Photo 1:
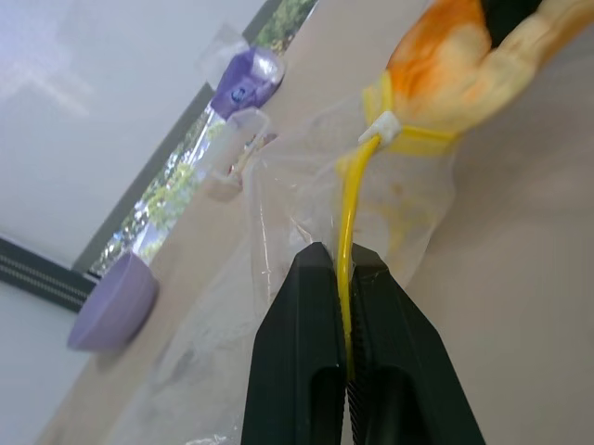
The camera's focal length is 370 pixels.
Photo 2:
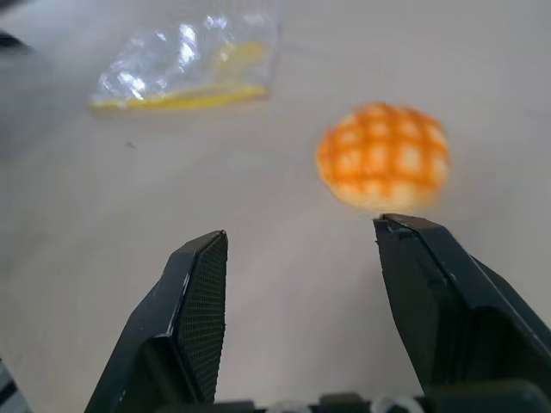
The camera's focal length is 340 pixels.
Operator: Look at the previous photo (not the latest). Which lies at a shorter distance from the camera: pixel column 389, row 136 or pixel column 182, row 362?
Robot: Pixel column 389, row 136 is closest.
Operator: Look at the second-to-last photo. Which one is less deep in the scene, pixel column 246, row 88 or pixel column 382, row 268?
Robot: That would be pixel column 382, row 268.
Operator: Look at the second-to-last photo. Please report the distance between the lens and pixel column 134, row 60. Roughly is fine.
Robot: About 766 millimetres.
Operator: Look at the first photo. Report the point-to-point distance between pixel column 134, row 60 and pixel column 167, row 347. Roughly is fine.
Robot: approx 647 millimetres
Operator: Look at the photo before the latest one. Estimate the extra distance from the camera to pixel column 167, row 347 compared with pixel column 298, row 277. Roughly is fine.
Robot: Just about 306 millimetres.
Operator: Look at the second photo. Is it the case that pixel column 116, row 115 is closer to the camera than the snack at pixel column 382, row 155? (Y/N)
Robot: N
